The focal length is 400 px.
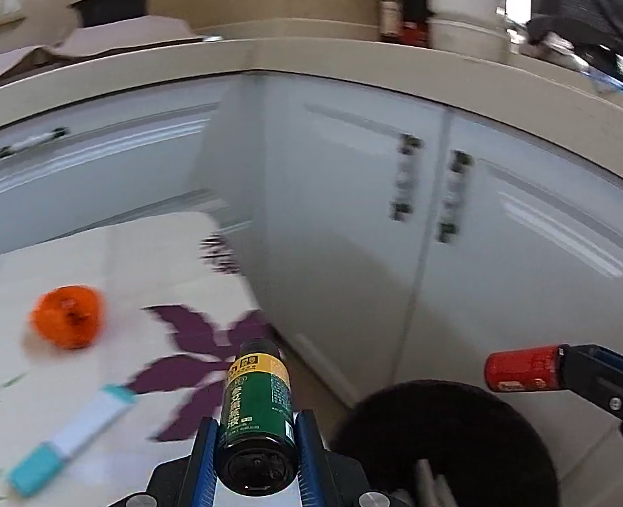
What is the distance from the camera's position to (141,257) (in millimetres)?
333

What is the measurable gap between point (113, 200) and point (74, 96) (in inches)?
8.01

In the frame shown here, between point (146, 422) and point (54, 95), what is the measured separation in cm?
53.0

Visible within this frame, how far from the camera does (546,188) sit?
0.370 m

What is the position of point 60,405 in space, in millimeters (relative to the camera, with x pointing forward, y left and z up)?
(189, 148, -85)

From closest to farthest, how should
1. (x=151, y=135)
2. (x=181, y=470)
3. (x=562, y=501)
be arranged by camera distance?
1. (x=181, y=470)
2. (x=562, y=501)
3. (x=151, y=135)

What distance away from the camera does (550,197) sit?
0.369 metres

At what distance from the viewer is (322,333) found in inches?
32.67

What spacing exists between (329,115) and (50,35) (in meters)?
0.852

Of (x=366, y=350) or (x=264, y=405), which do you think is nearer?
(x=264, y=405)

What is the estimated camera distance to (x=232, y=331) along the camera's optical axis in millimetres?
254

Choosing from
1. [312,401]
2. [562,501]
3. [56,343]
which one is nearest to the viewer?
[56,343]

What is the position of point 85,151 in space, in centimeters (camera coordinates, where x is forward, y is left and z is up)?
(56.2, 35.5, 18.2)

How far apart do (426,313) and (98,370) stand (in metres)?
0.468

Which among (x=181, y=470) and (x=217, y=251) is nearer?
(x=181, y=470)

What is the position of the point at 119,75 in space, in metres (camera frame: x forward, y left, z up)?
(0.528, 0.282, 0.292)

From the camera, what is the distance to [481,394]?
436 mm

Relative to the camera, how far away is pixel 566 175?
344 millimetres

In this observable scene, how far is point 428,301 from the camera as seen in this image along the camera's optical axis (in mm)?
562

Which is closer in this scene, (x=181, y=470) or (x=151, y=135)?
(x=181, y=470)

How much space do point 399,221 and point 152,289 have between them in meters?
0.378

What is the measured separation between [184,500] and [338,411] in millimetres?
858

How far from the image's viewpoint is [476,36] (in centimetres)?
72.7
